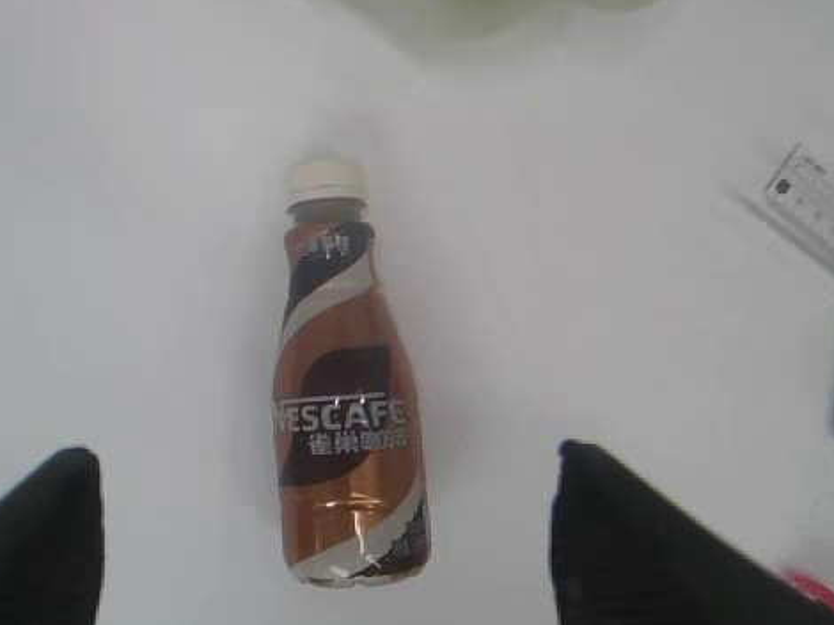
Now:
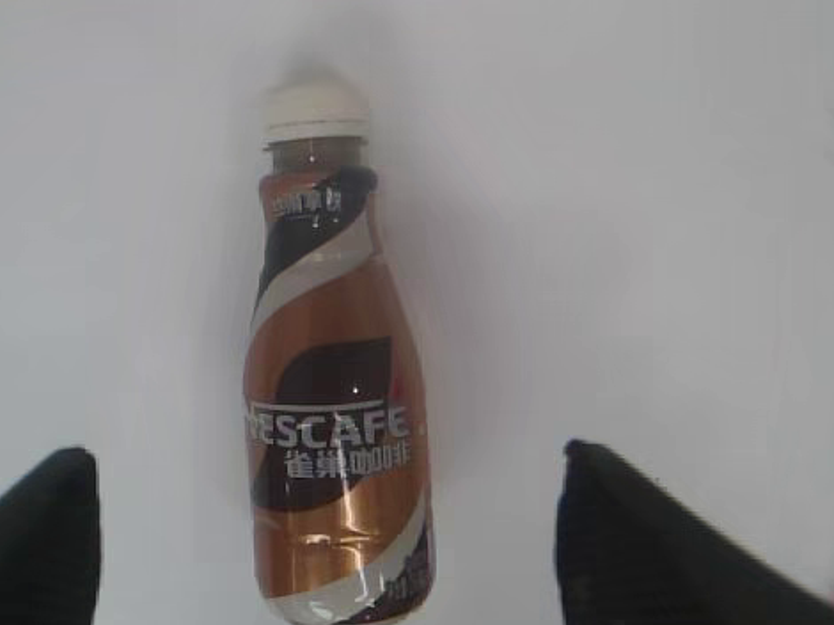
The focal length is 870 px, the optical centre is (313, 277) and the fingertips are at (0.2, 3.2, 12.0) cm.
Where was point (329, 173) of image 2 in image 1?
[338, 223]
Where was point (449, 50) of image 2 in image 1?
[425, 142]
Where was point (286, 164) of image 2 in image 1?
[305, 218]
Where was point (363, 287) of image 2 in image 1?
[367, 308]
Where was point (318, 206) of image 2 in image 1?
[331, 247]
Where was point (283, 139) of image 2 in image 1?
[302, 200]
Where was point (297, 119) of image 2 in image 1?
[312, 185]
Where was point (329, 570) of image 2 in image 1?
[344, 530]
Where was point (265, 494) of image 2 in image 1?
[292, 474]
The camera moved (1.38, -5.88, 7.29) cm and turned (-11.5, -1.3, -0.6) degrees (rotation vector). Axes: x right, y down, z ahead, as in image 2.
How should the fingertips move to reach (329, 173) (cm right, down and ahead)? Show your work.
In image 1: (338, 223)
Lens distortion: small
With the camera's turn undone = (338, 223) rotated by (11.5, 1.3, 0.6) degrees = (361, 43)
Parallax in y = 43 - 173 = -130 px
Pixels from centre = 43 - 277 = -234 px
Depth = (focal length * move down - pixels from centre * move ahead) / parallax = (870 * (-5.88) - (-234) * 7.29) / (-130) = (-5115.6 - (-1705.86)) / (-130) = -3409.74 / (-130) = 26.2 cm
Right of the camera = (x - centre x) * depth / focal length = (329 - 313) * 26.2 / 870 = 0.5 cm
Down from the camera = (y - centre y) * depth / focal length = (173 - 277) * 26.2 / 870 = -3.1 cm
From the fingertips = (right, down, depth) - fingertips = (0.5, -3.1, 26.2) - (0.2, 3.2, 12.0) = (0.3, -6.3, 14.2) cm
Between the fingers? no
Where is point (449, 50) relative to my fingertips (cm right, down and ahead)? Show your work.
In image 1: (425, 142)
Lens distortion: small
With the camera's turn undone = (425, 142) rotated by (11.5, 1.3, 0.6) degrees = (454, -45)
Parallax in y = -45 - 50 = -95 px
Pixels from centre = -45 - 277 = -322 px
Depth = (focal length * move down - pixels from centre * move ahead) / parallax = (870 * (-5.88) - (-322) * 7.29) / (-95) = (-5115.6 - (-2347.38)) / (-95) = -2768.22 / (-95) = 29.1 cm
Right of the camera = (x - centre x) * depth / focal length = (449 - 313) * 29.1 / 870 = 4.5 cm
Down from the camera = (y - centre y) * depth / focal length = (50 - 277) * 29.1 / 870 = -7.6 cm
From the fingertips = (right, down, depth) - fingertips = (4.5, -7.6, 29.1) - (0.2, 3.2, 12.0) = (4.3, -10.8, 17.1) cm
Between the fingers? no
